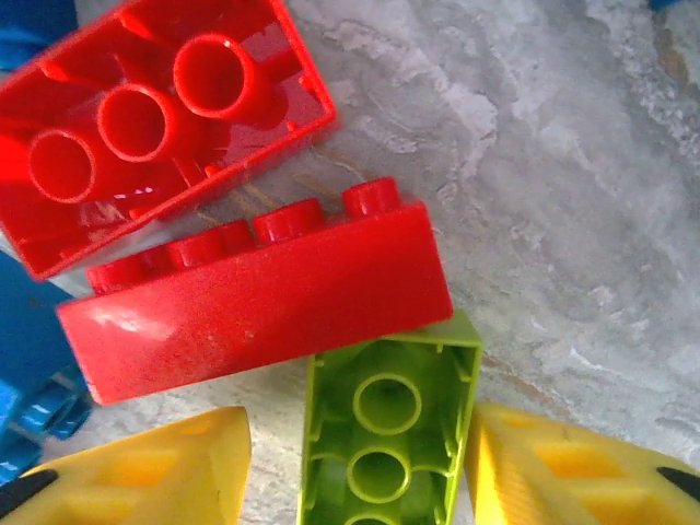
Q1. Which direction word would guide someone correctly about where the upturned lime brick at pixel (388,438) is relative to the red brick at pixel (257,301), left or right?
A1. right

Q2. Viewed from the camera, which direction does the red brick at pixel (257,301) move if it trades places with the upturned lime brick at pixel (388,438): left or right?
A2. right

